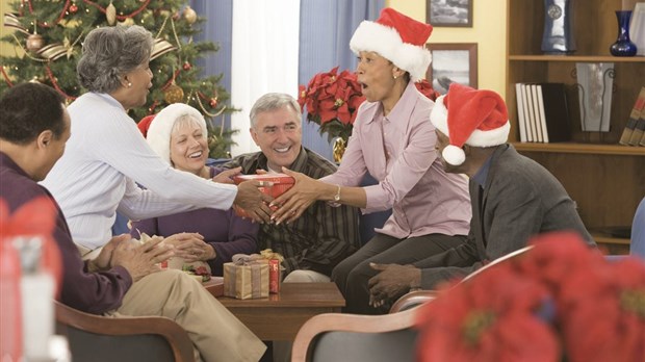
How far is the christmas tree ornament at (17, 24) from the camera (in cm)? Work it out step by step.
Opposite edges: (3, 22), (29, 32)
Physical size ≈ 15.7 cm
Size in the image = sqrt((29 - 3)^2 + (32 - 22)^2) = 28 px
Focal length ≈ 1060 px
Distance = focal length * physical size / size in the image = 1060 * 15.7 / 28 = 594.4 cm
